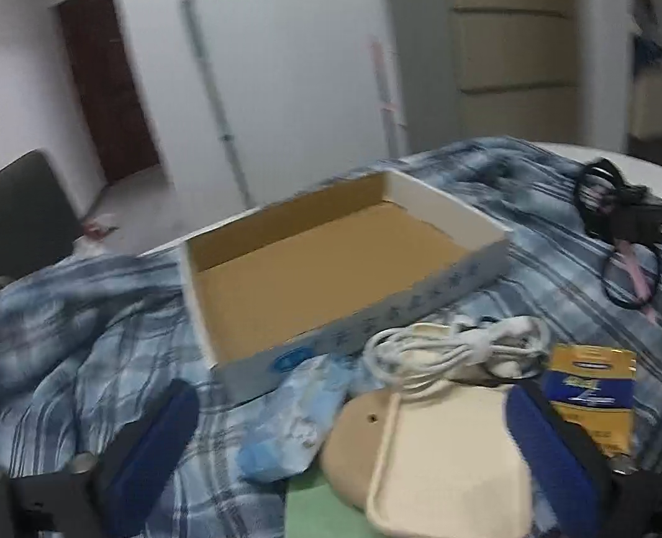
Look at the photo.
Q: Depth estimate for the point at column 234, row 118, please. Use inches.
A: About 51 inches.
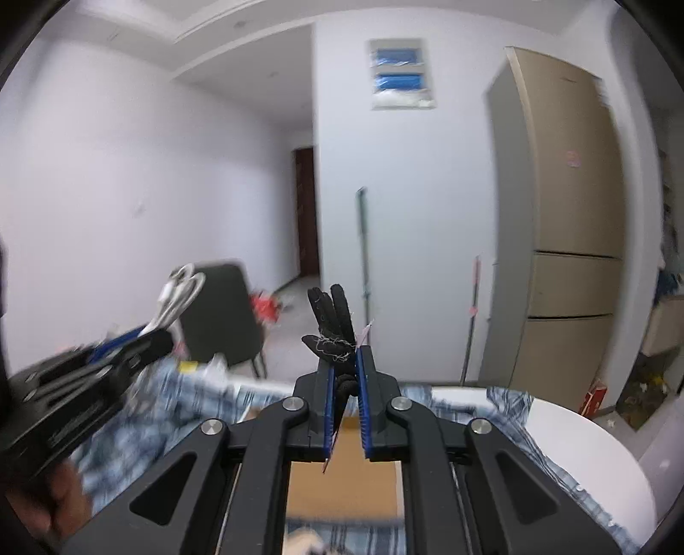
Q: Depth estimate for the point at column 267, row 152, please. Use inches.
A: About 125 inches.
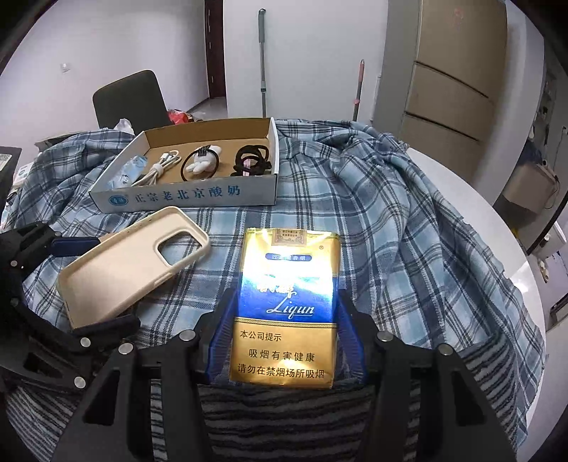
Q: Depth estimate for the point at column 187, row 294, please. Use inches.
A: About 6 inches.
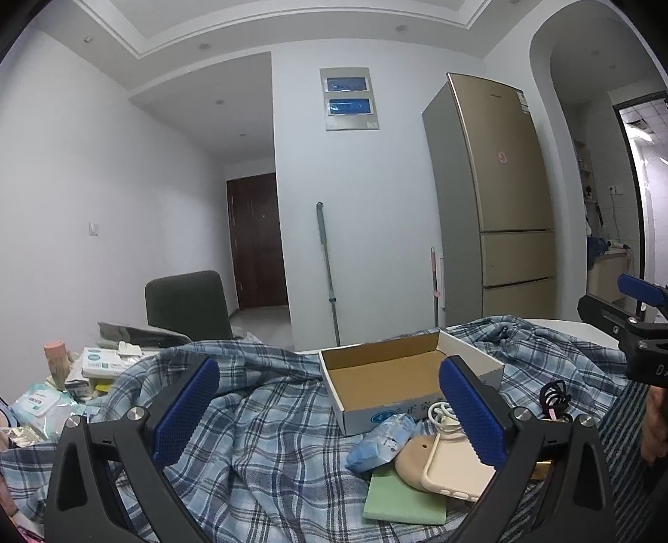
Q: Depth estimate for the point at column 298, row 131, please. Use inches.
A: About 57 inches.
